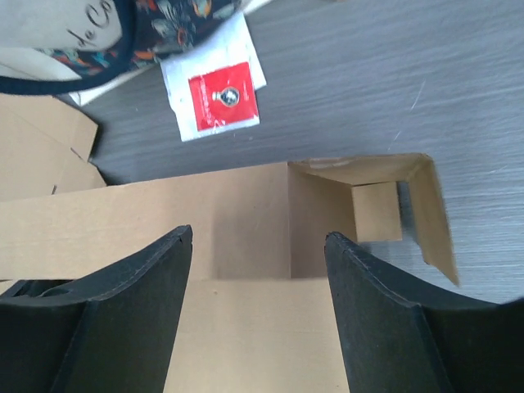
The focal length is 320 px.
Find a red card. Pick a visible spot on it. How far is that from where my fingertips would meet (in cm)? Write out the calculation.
Where the fingertips would meet: at (257, 235), depth: about 14.9 cm
Red card: at (223, 93), depth: about 37.2 cm
Ahead = object depth - fingertip depth = 37.2 - 14.9 = 22.3 cm
Right of the fingertips: about -4.4 cm
Down from the fingertips: about -13.7 cm
Distance = sqrt(ahead^2 + right^2 + down^2) = sqrt(22.3^2 + (-4.4)^2 + (-13.7)^2) = 26.5 cm
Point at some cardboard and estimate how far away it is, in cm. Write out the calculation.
Pixel: (263, 220)
Opposite edges: (228, 279), (229, 171)
Size in the image = sqrt((229 - 228)^2 + (279 - 171)^2) = 108 px
True size: about 5.8 cm
Distance from the camera = focal length * true size / size in the image = 320 * 5.8 / 108 = 17.2 cm
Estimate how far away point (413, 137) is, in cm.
30.7
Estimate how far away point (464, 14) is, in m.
0.295
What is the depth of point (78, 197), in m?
0.219
